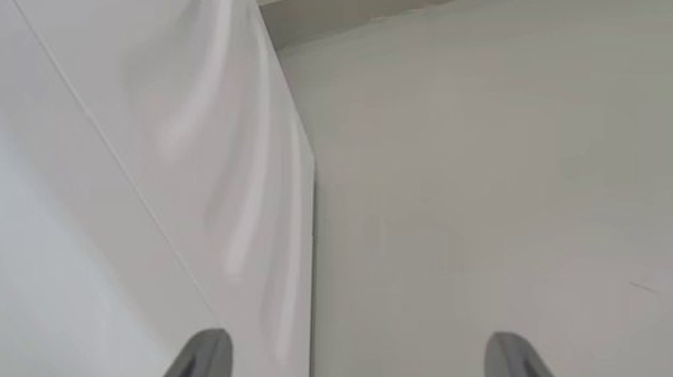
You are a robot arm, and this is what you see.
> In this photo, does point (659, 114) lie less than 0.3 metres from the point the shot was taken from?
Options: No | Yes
No
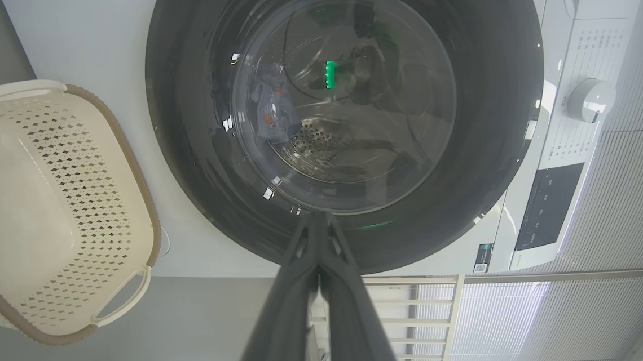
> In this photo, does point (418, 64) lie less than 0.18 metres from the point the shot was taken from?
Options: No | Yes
No
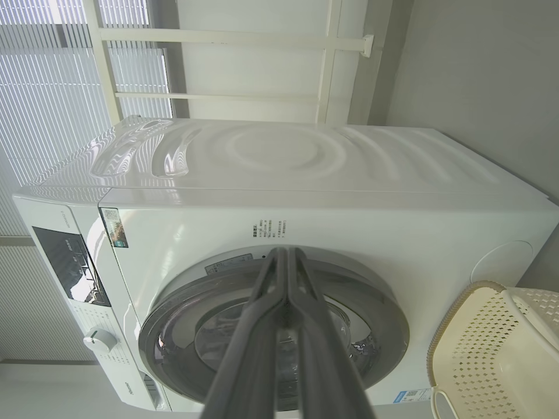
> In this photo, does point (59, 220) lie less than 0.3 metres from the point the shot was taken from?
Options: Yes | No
No
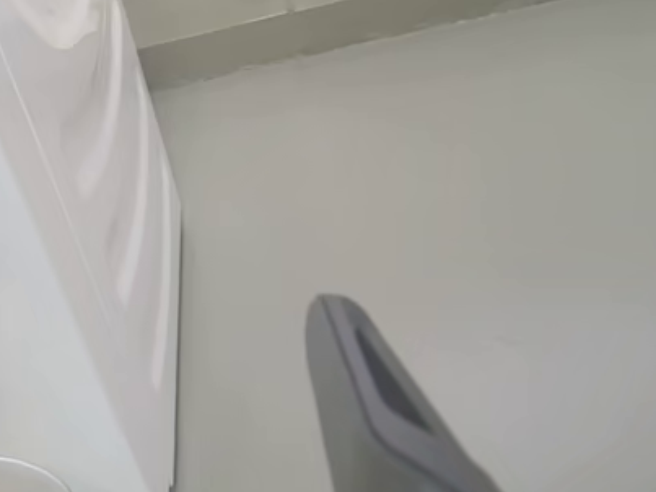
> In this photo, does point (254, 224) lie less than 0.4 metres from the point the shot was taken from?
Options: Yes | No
No
